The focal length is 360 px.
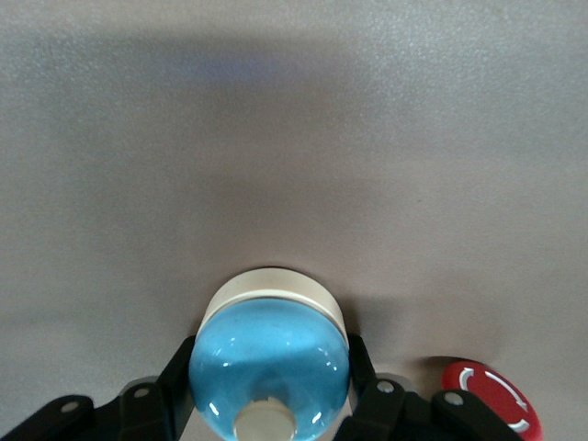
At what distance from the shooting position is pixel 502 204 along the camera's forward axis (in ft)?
0.421

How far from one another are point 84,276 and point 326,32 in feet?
0.413

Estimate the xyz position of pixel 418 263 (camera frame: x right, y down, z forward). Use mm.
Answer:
(47, 16, 138)

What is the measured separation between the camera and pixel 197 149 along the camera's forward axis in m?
0.121

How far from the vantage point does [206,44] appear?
0.108 metres

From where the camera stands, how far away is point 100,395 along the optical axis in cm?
16.4

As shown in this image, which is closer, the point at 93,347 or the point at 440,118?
the point at 440,118

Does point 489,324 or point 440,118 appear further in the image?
point 489,324

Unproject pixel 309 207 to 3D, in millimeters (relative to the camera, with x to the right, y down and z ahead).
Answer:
(5, -5, 129)

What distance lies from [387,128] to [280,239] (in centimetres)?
5.4

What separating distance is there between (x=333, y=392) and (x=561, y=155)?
112 mm

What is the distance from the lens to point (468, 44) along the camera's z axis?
108 mm

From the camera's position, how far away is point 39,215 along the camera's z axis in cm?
13.0

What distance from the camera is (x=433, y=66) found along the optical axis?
111 millimetres

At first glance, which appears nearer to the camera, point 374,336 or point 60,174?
point 60,174

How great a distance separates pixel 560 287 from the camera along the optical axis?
142 millimetres

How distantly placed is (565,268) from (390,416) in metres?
0.098

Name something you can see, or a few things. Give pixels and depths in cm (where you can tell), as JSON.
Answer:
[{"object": "red round button", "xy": [491, 397]}, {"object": "blue bell", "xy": [269, 362], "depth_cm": 11.1}]
